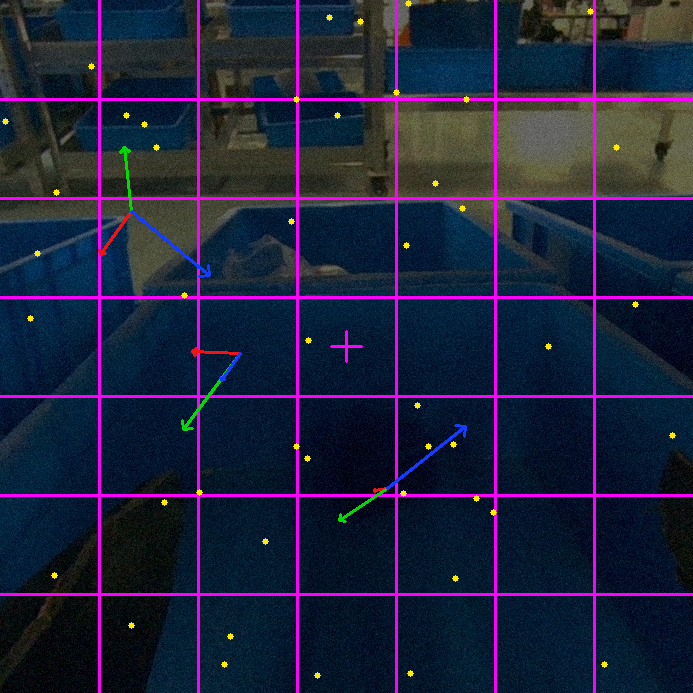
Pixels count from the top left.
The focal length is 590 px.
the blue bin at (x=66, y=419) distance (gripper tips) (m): 0.24
